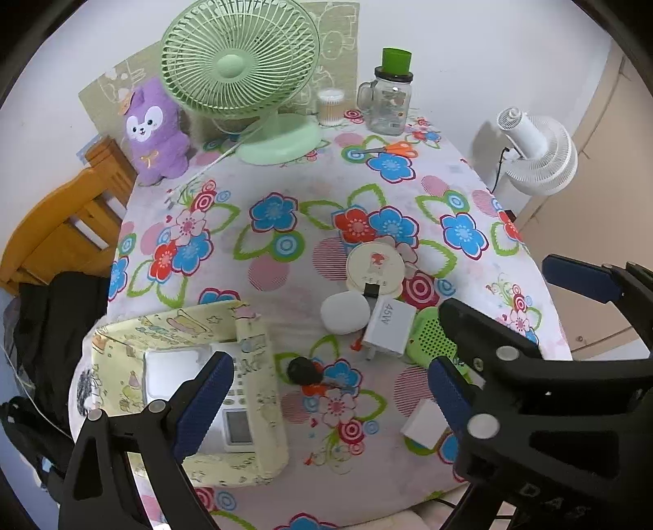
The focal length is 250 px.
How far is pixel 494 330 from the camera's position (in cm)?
7.0

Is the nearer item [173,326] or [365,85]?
[173,326]

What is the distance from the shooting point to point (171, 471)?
1.67 inches

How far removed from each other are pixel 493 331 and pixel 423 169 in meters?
0.410

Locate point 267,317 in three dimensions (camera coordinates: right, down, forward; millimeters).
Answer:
(-74, 40, 293)

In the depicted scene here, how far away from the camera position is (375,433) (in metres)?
0.236

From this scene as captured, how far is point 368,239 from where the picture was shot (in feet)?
1.096

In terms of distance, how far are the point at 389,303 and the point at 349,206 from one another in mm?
168

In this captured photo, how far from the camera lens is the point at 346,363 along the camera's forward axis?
0.884 ft

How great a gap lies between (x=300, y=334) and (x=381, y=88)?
1.453 feet

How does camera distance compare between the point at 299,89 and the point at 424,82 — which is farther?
the point at 424,82

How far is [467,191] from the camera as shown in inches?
14.77

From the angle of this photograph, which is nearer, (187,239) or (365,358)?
(365,358)

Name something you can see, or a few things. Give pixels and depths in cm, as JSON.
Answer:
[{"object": "white oval case", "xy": [345, 312], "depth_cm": 27.7}, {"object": "white charger", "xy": [388, 326], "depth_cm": 25.9}, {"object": "cream round disc", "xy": [376, 265], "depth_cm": 30.8}, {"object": "yellow fabric box", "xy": [249, 338], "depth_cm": 19.1}, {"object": "small white block", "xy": [425, 424], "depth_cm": 21.7}, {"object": "green speaker", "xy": [433, 338], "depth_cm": 27.2}]

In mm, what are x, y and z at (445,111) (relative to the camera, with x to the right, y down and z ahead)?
(334, -500, 536)

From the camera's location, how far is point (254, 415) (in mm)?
163

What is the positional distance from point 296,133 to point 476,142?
65.7 cm

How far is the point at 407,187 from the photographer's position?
37.4 cm
